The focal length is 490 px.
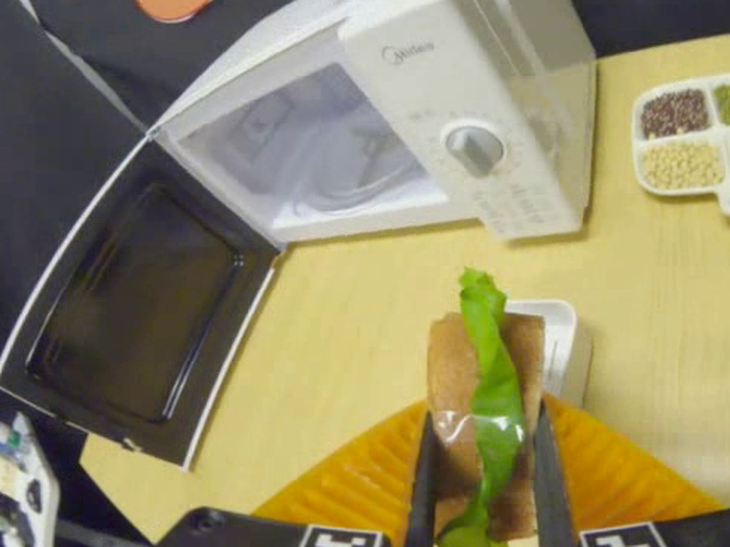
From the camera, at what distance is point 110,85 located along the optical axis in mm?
833

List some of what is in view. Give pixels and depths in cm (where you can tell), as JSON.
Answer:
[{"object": "sandwich", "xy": [486, 413], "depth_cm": 12.7}, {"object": "divided tray", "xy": [724, 133], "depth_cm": 29.1}, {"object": "small white dish", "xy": [561, 341]}, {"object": "door", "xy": [137, 311], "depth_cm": 47.6}]

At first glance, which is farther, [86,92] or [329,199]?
[86,92]

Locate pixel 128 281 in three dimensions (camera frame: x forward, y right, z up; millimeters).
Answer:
(472, -260, -18)

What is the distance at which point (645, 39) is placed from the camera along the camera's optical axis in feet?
1.586

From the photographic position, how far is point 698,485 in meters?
0.189

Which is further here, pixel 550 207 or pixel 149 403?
pixel 149 403

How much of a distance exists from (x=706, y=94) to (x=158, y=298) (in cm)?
61.3

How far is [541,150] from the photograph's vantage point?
27.6 cm

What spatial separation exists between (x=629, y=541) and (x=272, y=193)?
0.569 m

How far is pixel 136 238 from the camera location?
479mm

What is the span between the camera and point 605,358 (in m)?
0.275

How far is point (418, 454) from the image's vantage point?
0.118 meters

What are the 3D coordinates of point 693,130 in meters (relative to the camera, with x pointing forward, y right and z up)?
(0.315, 0.277, 0.135)

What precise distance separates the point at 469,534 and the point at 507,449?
0.109 ft

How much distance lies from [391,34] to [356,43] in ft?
0.081

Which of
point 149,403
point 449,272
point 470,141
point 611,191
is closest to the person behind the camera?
point 470,141

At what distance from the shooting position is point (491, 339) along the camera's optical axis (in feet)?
0.450
